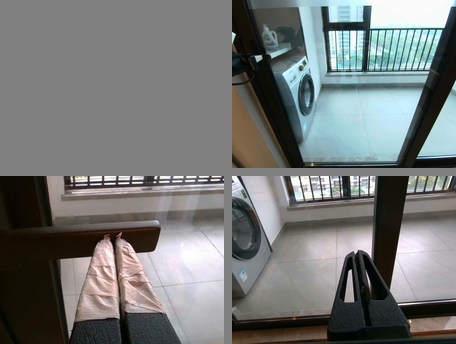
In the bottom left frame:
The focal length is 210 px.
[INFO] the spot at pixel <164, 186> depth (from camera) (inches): 81.0
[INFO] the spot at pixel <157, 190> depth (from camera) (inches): 78.5
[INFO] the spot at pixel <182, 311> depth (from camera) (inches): 56.1
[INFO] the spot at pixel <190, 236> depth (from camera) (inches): 77.8
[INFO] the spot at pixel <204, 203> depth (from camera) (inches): 84.6
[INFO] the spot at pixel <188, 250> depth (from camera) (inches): 73.0
